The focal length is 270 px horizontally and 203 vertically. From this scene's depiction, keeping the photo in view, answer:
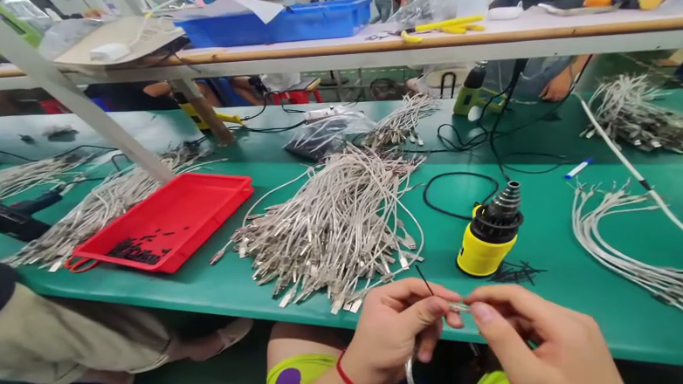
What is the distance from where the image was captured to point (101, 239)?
0.749 m

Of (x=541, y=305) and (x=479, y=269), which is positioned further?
(x=479, y=269)

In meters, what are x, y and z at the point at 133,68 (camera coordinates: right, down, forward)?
(-0.381, -0.305, 0.562)

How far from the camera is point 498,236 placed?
0.385 m

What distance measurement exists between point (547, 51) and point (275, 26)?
467 millimetres

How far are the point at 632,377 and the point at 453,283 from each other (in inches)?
28.76

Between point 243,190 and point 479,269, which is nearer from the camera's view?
point 479,269

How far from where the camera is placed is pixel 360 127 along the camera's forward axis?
3.268 ft

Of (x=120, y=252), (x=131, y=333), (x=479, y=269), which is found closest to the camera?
(x=479, y=269)

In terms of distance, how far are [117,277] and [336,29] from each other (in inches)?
33.86

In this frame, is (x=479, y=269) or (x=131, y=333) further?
(x=131, y=333)

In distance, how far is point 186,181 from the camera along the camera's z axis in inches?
34.44

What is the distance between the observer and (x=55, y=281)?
0.745 meters

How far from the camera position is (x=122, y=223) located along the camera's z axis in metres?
0.793

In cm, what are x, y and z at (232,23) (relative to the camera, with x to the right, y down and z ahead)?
(-19.4, -40.7, 53.2)

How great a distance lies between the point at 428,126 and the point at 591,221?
0.677m

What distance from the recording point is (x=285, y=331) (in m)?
0.613

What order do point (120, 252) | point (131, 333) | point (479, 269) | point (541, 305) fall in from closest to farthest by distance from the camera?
1. point (541, 305)
2. point (479, 269)
3. point (120, 252)
4. point (131, 333)

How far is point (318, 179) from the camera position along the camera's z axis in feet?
2.264

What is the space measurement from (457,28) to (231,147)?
937mm

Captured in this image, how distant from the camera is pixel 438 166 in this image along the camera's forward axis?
2.636ft

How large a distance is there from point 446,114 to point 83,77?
1084mm

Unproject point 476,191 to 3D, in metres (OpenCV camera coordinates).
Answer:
(0.354, -0.002, 0.680)
